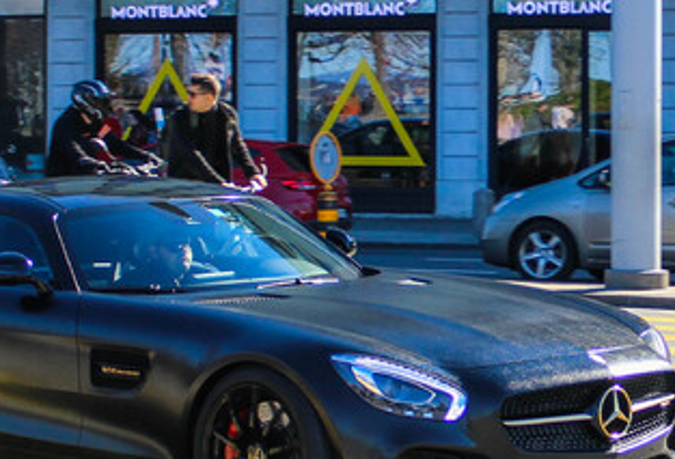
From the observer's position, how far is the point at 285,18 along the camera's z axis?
28.7 m

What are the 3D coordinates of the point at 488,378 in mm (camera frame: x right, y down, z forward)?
(503, 496, 6086)

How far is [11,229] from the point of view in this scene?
731 centimetres

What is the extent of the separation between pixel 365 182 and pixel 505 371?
22436mm

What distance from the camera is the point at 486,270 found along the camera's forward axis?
1953cm

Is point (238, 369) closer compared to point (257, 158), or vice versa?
point (238, 369)

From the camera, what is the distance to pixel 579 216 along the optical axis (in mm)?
17253

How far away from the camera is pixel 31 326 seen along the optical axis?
6.87 metres

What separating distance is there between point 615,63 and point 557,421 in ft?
32.3

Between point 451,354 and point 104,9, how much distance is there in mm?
23930

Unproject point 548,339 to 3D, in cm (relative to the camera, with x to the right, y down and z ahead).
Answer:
(75, 39, 648)

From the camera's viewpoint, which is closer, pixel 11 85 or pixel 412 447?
pixel 412 447

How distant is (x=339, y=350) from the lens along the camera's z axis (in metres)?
6.09

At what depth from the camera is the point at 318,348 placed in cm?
610

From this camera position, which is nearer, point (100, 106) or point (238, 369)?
point (238, 369)

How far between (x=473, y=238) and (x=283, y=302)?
60.9 feet

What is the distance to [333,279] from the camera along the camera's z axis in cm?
737

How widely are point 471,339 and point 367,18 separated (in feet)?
73.7

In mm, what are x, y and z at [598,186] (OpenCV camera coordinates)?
(2467, -408, 17325)

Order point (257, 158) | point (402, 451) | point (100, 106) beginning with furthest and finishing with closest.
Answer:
1. point (257, 158)
2. point (100, 106)
3. point (402, 451)

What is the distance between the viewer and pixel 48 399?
22.3 ft

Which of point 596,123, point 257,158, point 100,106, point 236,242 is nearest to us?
point 236,242

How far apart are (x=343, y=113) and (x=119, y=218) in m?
21.5
